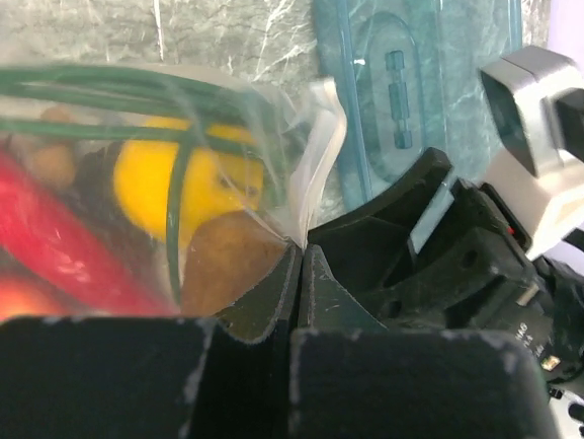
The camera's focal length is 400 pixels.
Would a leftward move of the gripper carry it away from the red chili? No.
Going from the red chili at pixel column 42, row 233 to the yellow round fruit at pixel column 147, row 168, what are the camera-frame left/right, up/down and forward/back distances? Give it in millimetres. Right 54 millimeters, then up 43 millimeters, then forward 27 millimeters.
